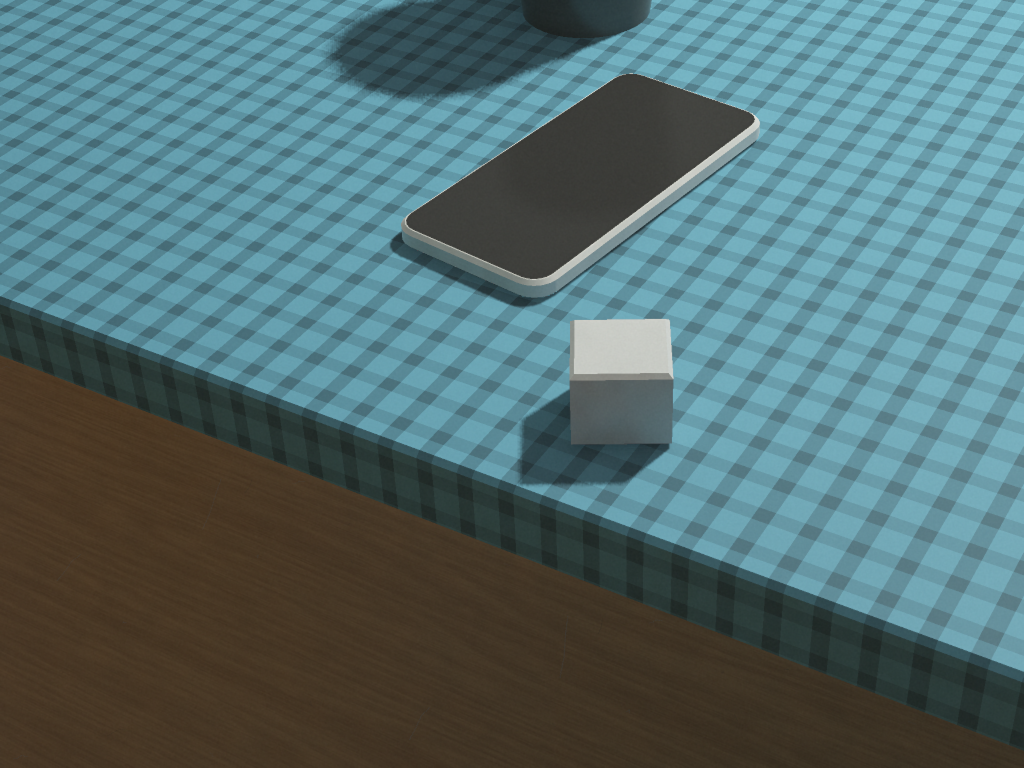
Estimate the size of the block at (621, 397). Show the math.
Actual span ~ 3.9 cm
Opposite edges: (620, 320), (622, 443)
Apparent span = sqrt((622 - 620)**2 + (443 - 320)**2) = 123 px
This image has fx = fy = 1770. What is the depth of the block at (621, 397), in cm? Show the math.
Depth = focal length * actual span / apparent span = 1770 * 3.9 / 123 = 56.1 cm
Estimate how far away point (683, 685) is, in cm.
137.3
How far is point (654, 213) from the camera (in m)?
0.659
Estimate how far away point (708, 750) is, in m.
1.321
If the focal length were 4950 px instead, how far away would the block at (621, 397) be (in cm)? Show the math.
Depth = focal length * actual span / apparent span = 4950 * 3.9 / 123 = 157.0 cm
